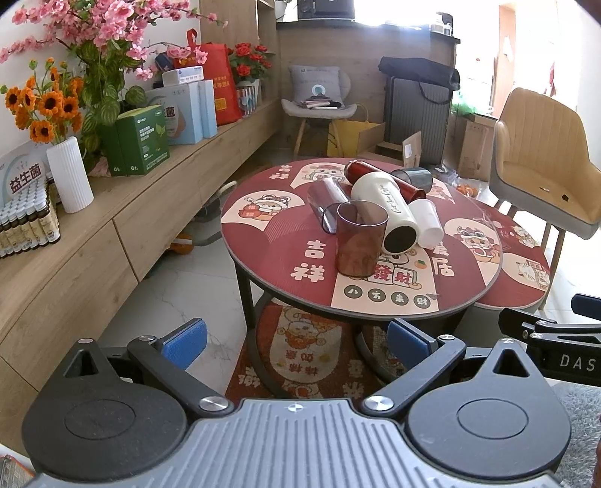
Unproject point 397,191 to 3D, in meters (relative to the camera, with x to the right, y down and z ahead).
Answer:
(0.168, -0.105, 0.441)

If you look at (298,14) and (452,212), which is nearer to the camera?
(452,212)

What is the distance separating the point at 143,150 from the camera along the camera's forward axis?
26.91 inches

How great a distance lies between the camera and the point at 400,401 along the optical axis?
60mm

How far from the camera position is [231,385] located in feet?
2.300

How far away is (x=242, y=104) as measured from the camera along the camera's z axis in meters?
1.224

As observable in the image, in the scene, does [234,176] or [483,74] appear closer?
[234,176]

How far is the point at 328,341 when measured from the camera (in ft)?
2.565

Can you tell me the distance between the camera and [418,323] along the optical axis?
33.3cm

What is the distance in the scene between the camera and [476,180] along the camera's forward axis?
1.718 m

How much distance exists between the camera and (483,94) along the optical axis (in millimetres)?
2830

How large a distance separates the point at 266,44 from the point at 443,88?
4.147 feet

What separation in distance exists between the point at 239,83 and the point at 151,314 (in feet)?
4.016

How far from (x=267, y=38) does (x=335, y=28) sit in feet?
1.626

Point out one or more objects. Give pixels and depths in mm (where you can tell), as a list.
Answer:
- clear purple cup (324, 196)
- long wooden sideboard (75, 233): 493 mm
- translucent brown cup (360, 239): 341 mm
- red bottle (409, 189): 481 mm
- white vase (70, 175): 513 mm
- cream tumbler (391, 210)

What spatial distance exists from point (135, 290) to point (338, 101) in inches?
61.02

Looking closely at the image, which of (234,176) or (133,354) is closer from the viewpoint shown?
(133,354)

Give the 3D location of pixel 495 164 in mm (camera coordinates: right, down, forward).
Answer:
(664, -301, 731)
